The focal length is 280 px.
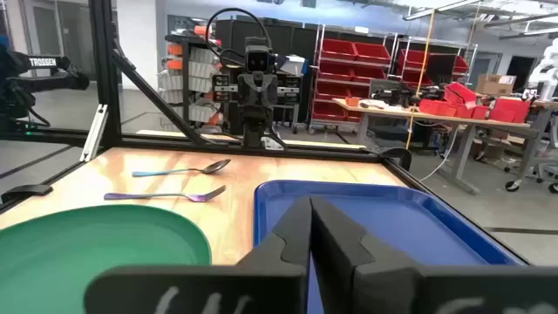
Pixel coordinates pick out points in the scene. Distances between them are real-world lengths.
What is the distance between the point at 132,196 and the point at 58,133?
1.289 feet

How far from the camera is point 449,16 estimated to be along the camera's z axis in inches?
182.79

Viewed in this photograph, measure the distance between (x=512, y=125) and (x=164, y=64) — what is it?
312.4cm

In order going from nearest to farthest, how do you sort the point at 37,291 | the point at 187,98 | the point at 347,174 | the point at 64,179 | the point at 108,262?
the point at 37,291
the point at 108,262
the point at 64,179
the point at 347,174
the point at 187,98

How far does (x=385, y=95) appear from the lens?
260.6 centimetres

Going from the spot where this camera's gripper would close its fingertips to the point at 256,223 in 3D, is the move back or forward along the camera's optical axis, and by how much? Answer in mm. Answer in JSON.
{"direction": "forward", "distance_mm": 286}

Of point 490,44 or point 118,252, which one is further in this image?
point 490,44

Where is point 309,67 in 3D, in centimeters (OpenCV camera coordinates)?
(40.4, -121.9, 379.8)

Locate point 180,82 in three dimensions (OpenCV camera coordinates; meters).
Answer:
(-0.846, -0.647, 2.404)

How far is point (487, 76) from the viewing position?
3167 millimetres

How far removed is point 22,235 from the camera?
0.315m

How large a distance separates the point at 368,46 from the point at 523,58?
3109 millimetres

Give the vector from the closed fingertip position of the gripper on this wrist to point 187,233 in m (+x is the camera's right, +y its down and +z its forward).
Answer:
(-0.127, 0.075, 0.242)

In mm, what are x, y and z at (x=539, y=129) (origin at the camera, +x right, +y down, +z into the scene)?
(2443, -269, 2630)

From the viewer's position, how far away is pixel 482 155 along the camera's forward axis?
3.676 meters

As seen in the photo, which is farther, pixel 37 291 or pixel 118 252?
pixel 118 252

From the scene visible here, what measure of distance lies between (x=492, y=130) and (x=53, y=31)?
20.312 feet

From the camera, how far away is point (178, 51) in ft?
7.737

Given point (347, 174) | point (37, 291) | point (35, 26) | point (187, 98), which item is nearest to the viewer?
point (37, 291)

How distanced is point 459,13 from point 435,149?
2556 mm

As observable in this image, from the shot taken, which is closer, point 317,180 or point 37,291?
point 37,291

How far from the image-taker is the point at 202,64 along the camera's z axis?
242.3 centimetres

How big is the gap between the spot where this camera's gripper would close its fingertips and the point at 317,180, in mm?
517

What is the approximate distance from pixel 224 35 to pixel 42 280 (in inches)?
138.33

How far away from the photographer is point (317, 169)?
0.680 metres

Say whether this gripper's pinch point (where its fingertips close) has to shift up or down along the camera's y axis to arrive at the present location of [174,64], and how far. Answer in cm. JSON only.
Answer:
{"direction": "up", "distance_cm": 79.6}

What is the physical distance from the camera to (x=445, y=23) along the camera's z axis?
15.378ft
